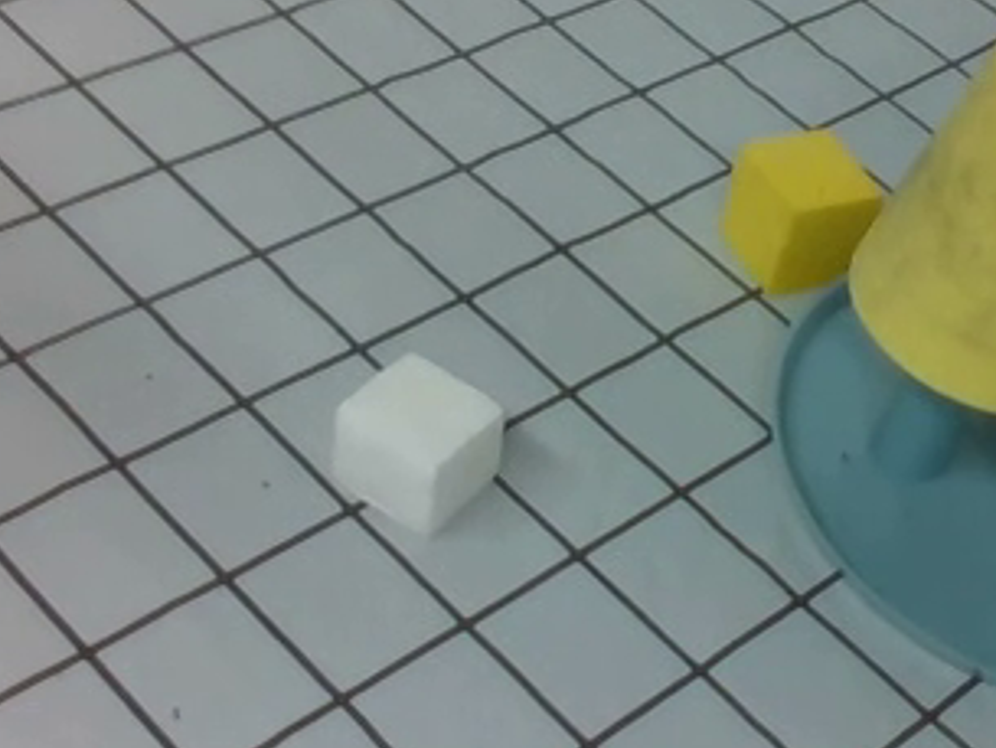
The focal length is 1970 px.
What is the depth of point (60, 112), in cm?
61.2
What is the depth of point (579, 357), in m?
0.583
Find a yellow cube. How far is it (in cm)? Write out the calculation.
Pixel: (801, 207)
Edges: (736, 254), (856, 163)
Apparent span = sqrt((856 - 736)^2 + (254 - 163)^2) = 151 px
Physical span ≈ 4.7 cm
Distance from the camera = focal length * physical span / apparent span = 1970 * 4.7 / 151 = 61.3 cm
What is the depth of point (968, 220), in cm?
49.5
